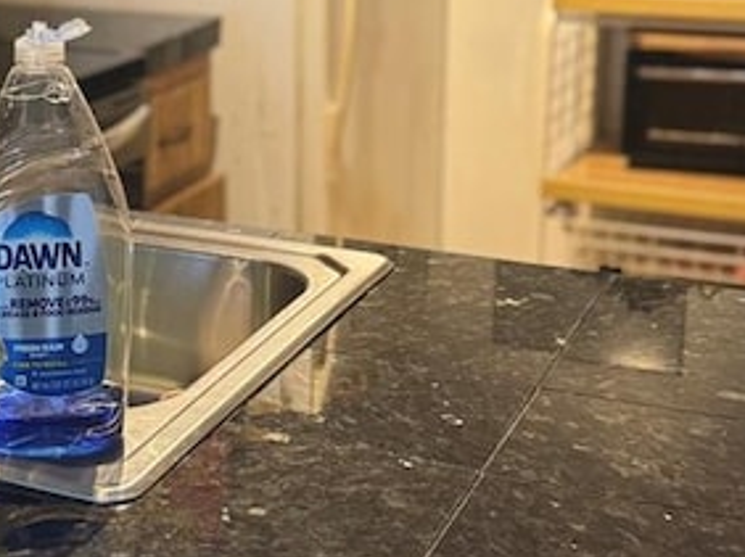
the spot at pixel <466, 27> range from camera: 387 centimetres.
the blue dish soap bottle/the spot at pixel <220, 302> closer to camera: The blue dish soap bottle.
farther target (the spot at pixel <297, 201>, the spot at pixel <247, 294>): The spot at pixel <297, 201>.
